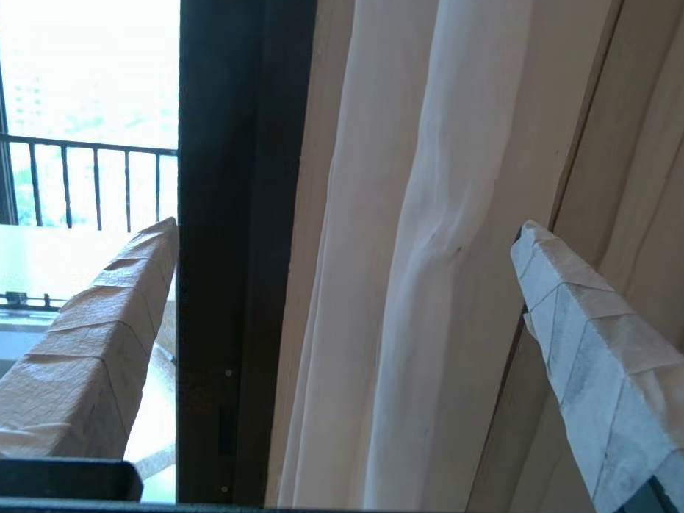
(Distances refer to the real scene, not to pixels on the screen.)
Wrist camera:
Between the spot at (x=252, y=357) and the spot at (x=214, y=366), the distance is 0.058 m.
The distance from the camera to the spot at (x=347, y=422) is 0.375 m.
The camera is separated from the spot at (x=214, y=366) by 0.515 m.
